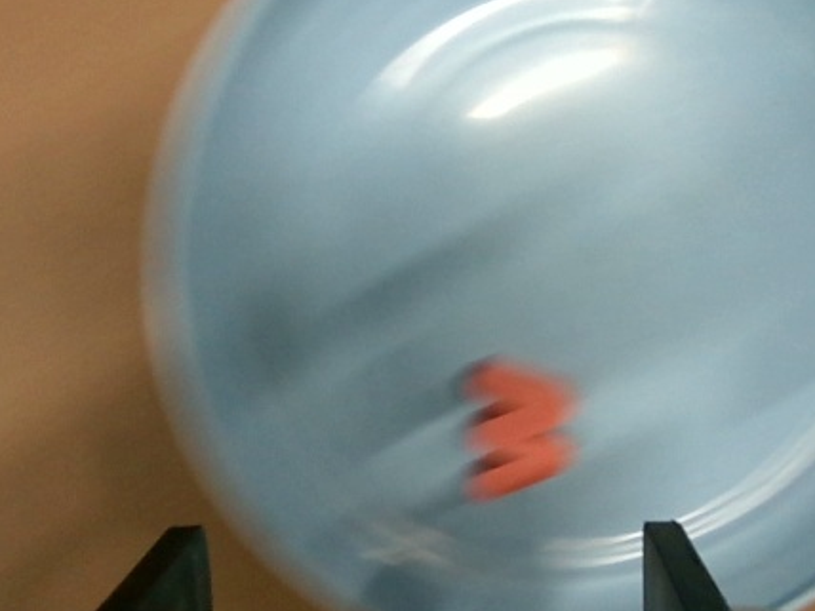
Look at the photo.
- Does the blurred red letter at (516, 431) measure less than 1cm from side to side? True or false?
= false
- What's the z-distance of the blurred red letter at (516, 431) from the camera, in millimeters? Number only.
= 184
